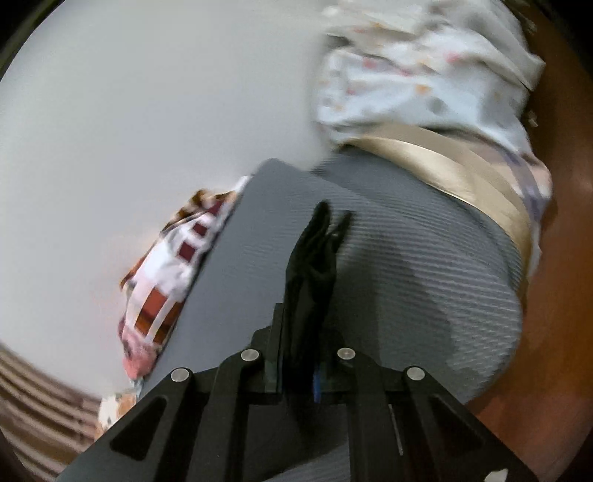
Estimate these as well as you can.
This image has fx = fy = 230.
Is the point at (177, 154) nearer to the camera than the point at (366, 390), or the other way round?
The point at (366, 390).
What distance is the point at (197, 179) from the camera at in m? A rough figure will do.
Roughly 0.60 m.
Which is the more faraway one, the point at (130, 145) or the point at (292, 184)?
The point at (130, 145).
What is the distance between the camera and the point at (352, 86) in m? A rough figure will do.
Roughly 0.45 m.
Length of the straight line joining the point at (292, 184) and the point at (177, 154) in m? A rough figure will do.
Roughly 0.39 m.
